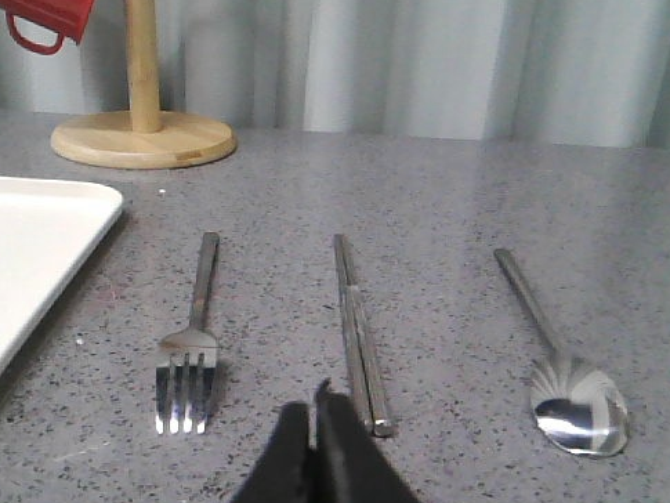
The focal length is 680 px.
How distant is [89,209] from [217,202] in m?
0.09

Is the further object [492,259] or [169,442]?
[492,259]

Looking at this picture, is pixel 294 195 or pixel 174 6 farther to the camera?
pixel 174 6

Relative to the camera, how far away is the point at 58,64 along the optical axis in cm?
63.8

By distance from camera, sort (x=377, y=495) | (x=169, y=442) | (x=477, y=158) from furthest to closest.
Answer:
(x=477, y=158), (x=169, y=442), (x=377, y=495)

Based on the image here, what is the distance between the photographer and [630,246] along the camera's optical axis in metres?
0.45

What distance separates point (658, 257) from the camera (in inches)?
17.02

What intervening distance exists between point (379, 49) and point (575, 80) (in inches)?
7.29

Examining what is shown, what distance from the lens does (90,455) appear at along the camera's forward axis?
231 mm

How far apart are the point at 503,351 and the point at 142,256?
0.20m

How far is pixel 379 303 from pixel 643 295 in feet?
0.49

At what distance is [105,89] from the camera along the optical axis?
0.65 meters

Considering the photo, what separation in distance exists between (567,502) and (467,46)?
19.09 inches

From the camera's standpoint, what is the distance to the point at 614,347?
327mm

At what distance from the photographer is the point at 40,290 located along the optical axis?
33.1 cm

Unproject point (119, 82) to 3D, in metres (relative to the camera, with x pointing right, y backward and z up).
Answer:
(-0.207, -0.650, 0.162)

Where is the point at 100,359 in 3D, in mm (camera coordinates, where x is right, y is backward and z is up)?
(-99, -283, -46)

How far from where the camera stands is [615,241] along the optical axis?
0.45 metres

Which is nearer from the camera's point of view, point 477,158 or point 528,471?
point 528,471

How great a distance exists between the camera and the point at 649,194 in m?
0.55

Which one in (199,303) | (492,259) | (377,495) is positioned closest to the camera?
(377,495)

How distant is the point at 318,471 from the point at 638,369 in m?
0.26

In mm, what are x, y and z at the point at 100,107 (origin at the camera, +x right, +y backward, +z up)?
(-228, -655, 140)
